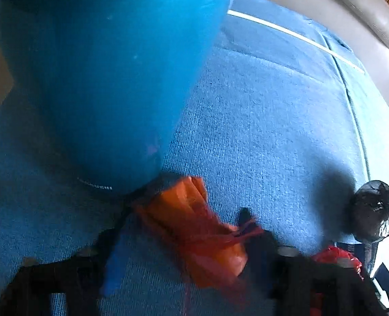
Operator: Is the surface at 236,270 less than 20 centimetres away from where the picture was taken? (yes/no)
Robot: Yes
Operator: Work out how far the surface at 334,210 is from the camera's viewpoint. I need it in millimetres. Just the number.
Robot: 174
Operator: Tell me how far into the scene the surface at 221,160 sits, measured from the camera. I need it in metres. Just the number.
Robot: 0.155
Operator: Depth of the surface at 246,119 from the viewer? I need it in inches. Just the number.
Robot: 7.1
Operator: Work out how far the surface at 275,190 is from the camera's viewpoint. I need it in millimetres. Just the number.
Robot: 160
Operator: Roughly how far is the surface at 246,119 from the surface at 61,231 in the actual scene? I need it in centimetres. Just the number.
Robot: 16.9
